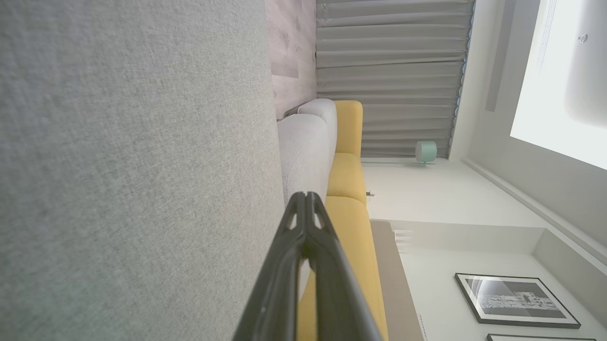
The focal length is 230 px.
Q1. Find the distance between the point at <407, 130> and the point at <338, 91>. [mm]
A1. 1211 millimetres

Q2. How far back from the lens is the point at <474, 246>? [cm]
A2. 195.9 centimetres

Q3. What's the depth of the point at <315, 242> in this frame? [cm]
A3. 7.3 centimetres

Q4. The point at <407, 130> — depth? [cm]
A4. 349.7 centimetres

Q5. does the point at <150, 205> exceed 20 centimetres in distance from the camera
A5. no

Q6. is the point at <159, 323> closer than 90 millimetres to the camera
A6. no

